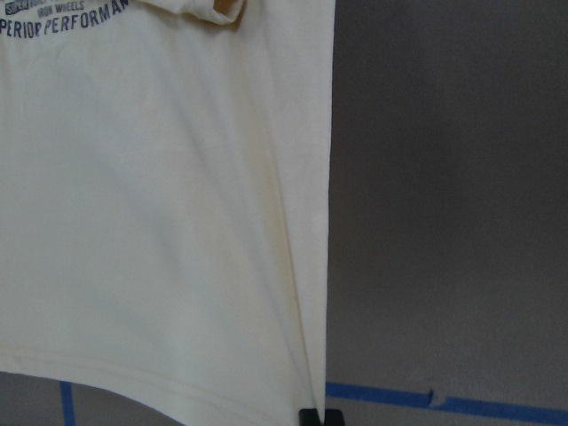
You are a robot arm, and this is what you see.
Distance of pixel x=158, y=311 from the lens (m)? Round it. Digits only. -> 0.26
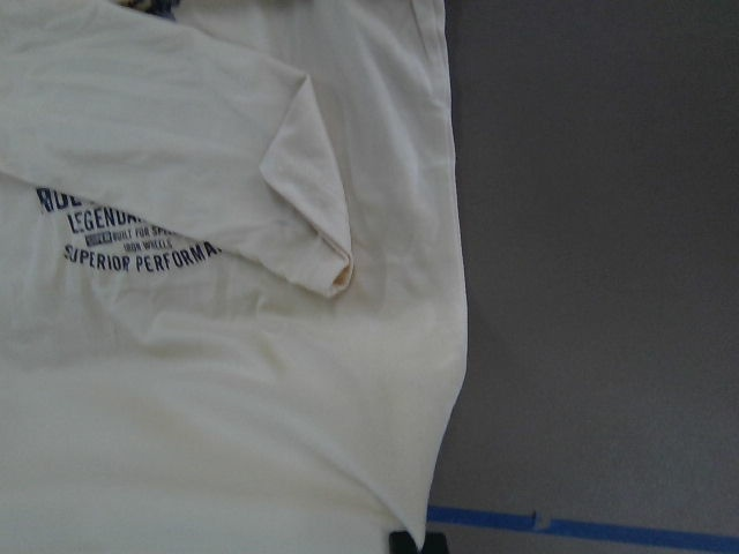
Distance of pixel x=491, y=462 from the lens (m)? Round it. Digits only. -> 0.30
